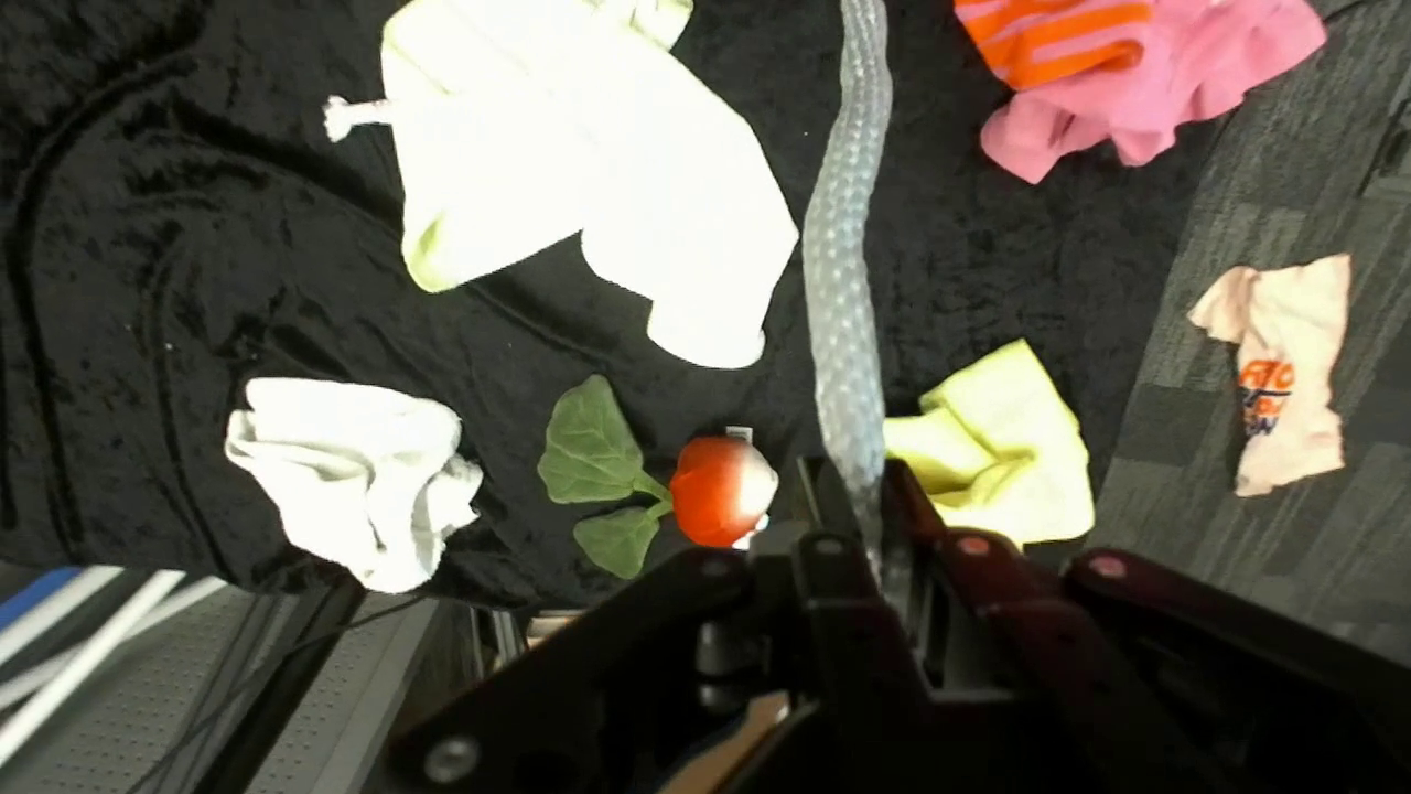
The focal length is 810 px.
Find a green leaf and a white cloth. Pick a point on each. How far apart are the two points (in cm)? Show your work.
Green leaf: pixel (614, 536), depth ~ 67.5 cm
White cloth: pixel (345, 444), depth ~ 61.9 cm
Difference in the image plane ~ 21.4 cm
Depth difference = 67.5 - 61.9 = 5.6 cm
Straight-line distance = sqrt(difference in the image plane**2 + depth difference**2) = sqrt(21.4**2 + 5.6**2) = 22.1 cm
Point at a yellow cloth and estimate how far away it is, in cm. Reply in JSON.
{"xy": [992, 450], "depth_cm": 57.1}
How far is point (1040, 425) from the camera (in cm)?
55.9
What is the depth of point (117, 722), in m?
1.245
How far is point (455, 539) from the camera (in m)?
0.700
